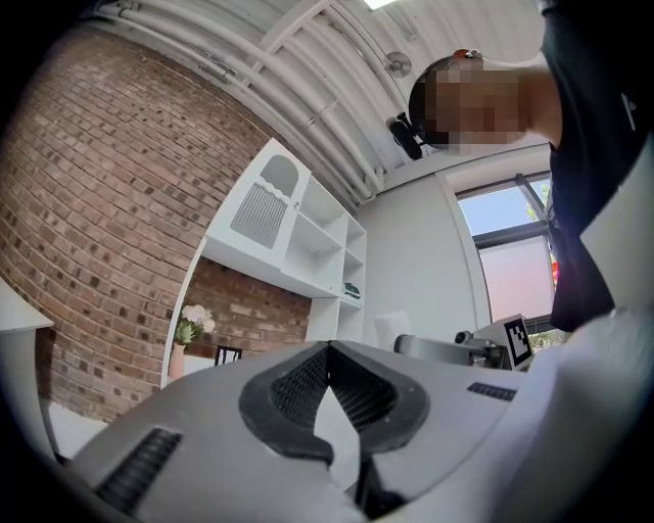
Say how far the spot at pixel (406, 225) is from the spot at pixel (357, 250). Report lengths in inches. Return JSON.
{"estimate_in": 25.9}
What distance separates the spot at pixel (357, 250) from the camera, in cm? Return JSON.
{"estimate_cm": 134.6}
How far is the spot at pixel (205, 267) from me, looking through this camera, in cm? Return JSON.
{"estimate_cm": 65.9}
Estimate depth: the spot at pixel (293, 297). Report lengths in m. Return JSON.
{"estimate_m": 1.051}
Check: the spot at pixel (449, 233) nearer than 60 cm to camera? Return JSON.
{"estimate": false}
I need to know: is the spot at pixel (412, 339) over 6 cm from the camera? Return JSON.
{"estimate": true}
